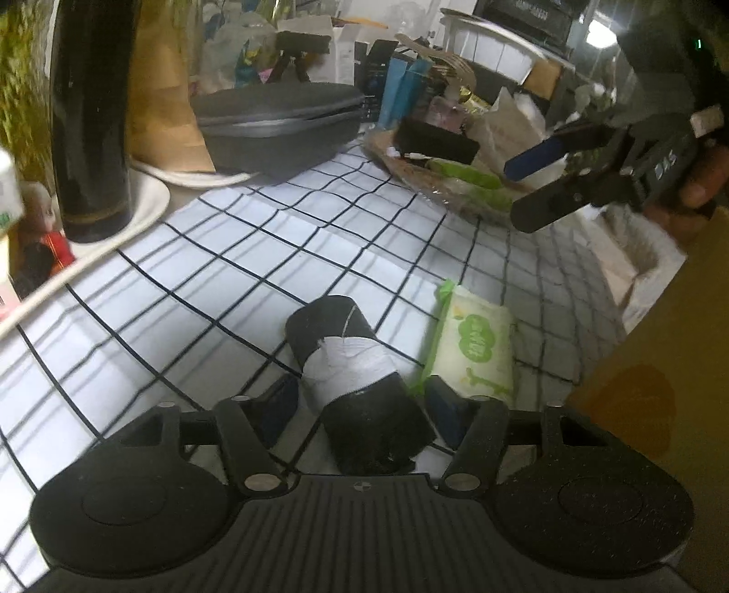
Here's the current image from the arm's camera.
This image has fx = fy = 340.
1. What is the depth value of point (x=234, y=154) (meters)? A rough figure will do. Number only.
0.26
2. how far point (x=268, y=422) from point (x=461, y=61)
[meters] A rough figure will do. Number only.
0.54
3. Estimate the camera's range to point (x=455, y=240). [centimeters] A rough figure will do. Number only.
32
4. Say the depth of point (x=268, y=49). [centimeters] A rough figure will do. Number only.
38
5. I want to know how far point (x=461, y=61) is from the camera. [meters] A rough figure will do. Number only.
0.40
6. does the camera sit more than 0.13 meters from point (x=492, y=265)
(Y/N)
Y.
